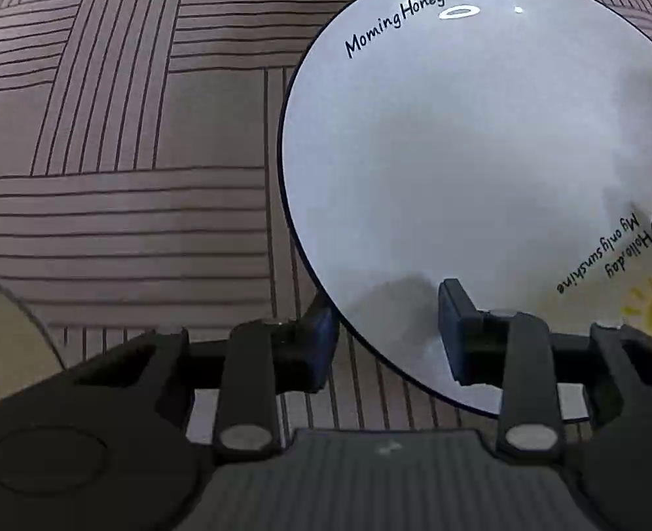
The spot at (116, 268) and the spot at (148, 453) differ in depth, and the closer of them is the spot at (148, 453).
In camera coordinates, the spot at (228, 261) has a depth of 213 millimetres.
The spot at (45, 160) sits 219 millimetres from the camera.
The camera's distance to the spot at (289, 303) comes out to 210 millimetres.
